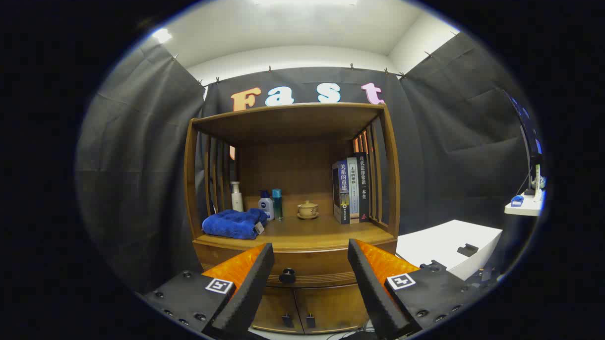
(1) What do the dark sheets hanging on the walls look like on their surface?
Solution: They are plain and dark, with visible creases and wrinkles.
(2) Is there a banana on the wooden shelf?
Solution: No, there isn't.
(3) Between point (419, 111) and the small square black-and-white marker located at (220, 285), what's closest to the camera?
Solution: the small square black-and-white marker located at (220, 285)
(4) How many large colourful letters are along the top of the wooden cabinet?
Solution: Four letters.
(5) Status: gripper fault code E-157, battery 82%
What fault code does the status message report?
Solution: E-157
